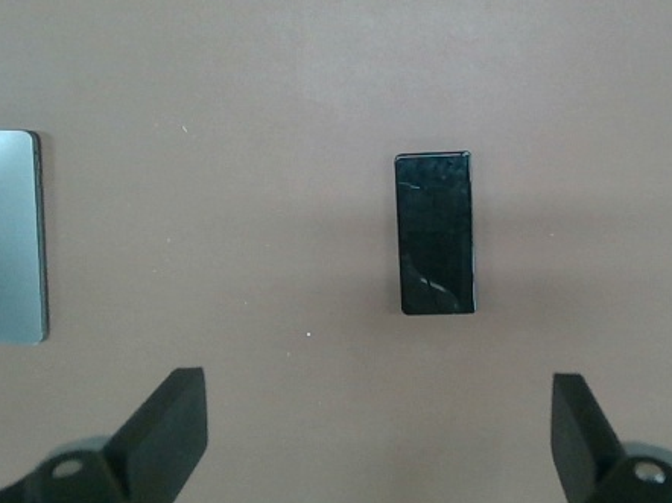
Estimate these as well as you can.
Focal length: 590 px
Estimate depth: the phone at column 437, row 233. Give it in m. The phone at column 437, row 233 sits about 0.561 m away.
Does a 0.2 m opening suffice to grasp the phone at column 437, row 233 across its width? Yep.
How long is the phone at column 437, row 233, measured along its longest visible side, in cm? Around 15.5 cm long.
